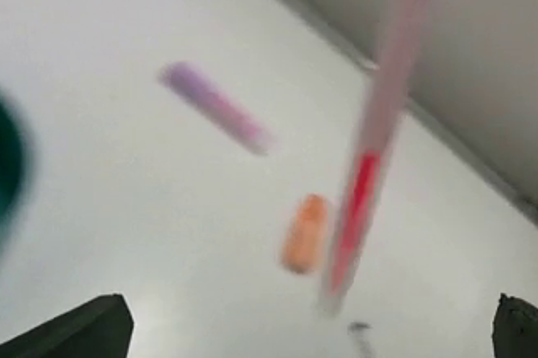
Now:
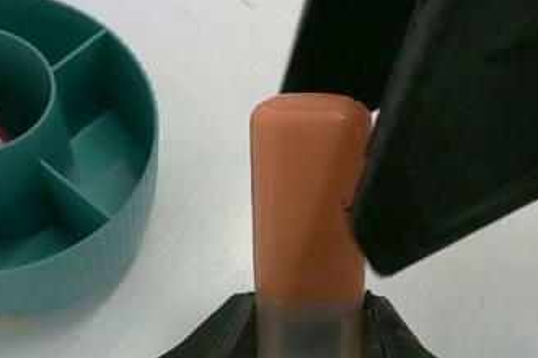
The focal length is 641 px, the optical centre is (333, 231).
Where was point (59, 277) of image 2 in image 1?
out of view
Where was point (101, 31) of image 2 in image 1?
out of view
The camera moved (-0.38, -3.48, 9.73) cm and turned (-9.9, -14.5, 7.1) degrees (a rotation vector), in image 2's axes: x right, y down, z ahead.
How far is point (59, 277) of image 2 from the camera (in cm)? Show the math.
Same point in image 1: out of view, so can't triangulate
Estimated depth ≈ 29.0 cm
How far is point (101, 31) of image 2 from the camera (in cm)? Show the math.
Same point in image 1: out of view, so can't triangulate
Estimated depth ≈ 31.3 cm
